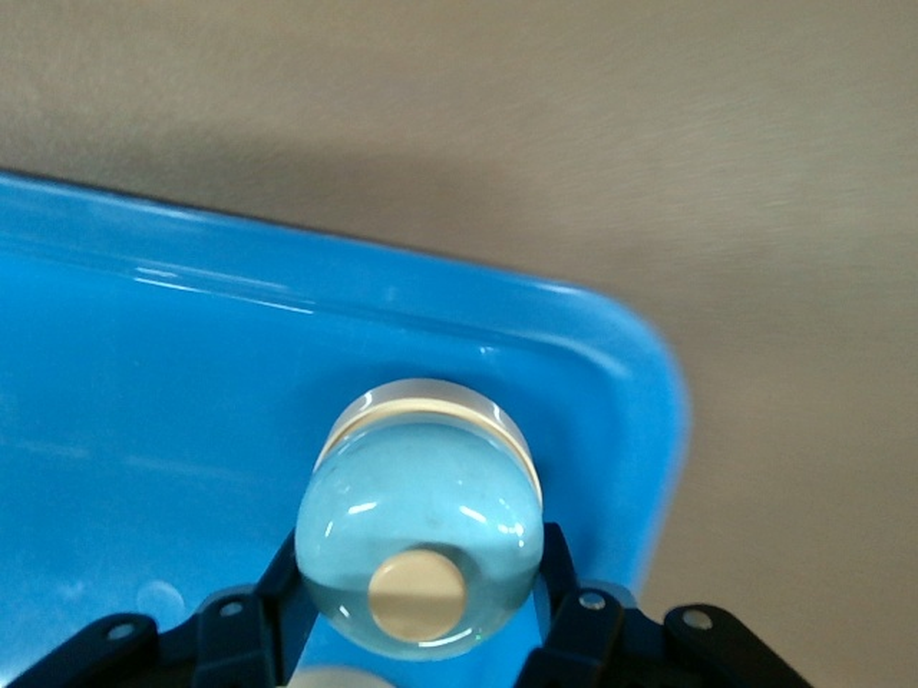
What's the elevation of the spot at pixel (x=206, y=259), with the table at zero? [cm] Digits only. 2.9
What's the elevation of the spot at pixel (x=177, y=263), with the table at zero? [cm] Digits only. 2.7
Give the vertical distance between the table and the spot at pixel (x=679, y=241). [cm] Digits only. 0.0
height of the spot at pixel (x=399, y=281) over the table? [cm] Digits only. 2.9
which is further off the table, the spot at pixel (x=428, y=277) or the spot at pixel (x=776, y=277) spot at pixel (x=428, y=277)
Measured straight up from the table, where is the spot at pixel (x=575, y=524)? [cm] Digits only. 1.7
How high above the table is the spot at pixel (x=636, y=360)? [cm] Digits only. 3.0
